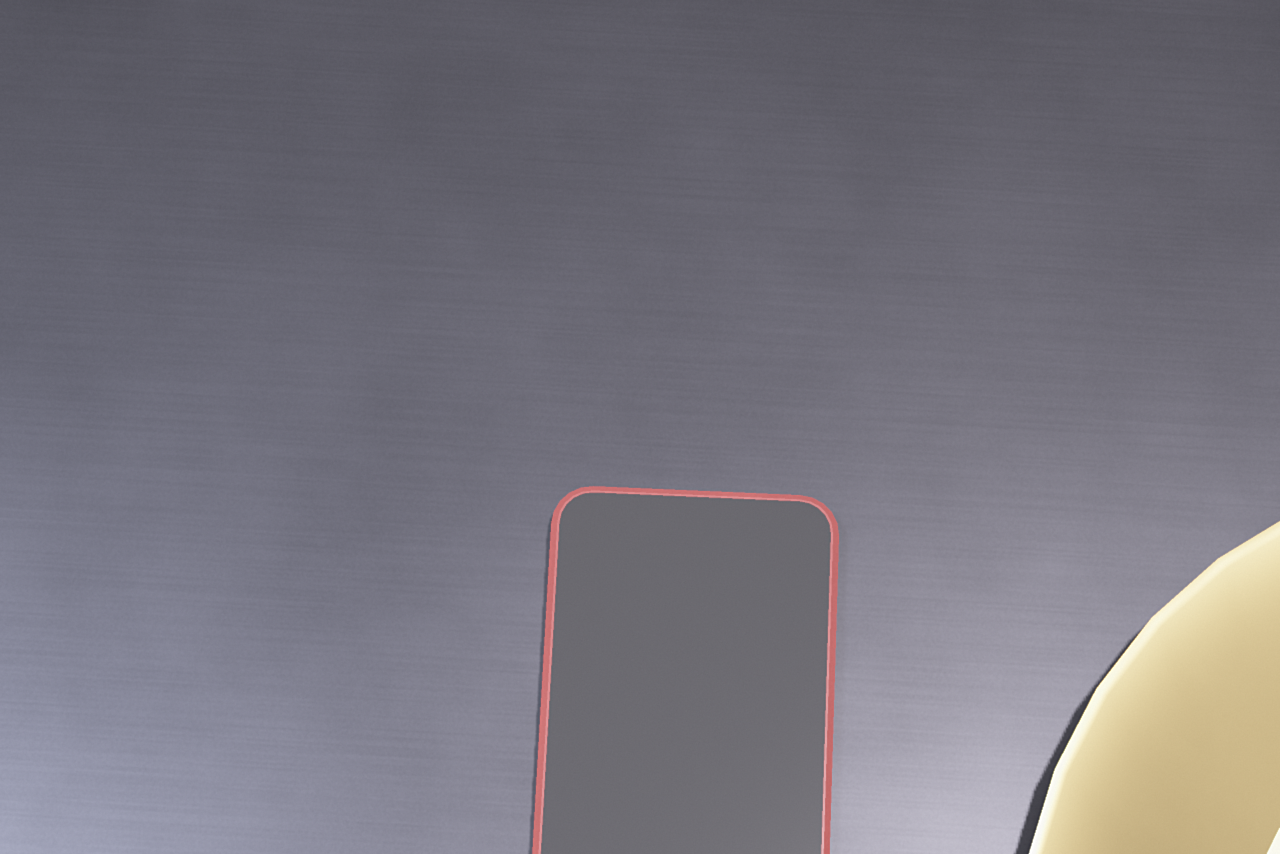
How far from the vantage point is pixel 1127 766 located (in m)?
0.734

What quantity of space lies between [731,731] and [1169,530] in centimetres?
11.8

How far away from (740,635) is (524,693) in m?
0.053

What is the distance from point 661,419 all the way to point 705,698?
0.238ft

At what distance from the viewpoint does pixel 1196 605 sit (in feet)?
2.434

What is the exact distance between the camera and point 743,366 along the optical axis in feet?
2.560

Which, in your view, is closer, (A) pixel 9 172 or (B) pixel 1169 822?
(B) pixel 1169 822

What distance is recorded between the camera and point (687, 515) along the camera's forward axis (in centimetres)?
76.1

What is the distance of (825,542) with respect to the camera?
0.758 m

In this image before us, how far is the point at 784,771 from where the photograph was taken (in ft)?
2.434

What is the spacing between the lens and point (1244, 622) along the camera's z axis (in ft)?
2.441

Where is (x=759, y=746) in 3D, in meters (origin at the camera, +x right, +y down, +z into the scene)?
(0.028, 0.075, 0.744)

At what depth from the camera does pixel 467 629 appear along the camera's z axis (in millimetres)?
761

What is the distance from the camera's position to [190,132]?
800 mm

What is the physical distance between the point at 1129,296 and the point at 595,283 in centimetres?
13.2

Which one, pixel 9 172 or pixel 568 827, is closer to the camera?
pixel 568 827

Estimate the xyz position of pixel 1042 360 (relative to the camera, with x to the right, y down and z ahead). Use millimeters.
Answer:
(99, -16, 780)

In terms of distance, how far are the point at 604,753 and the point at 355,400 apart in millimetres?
109

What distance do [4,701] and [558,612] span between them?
0.134m

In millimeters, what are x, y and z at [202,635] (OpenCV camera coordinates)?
(-105, 50, 761)
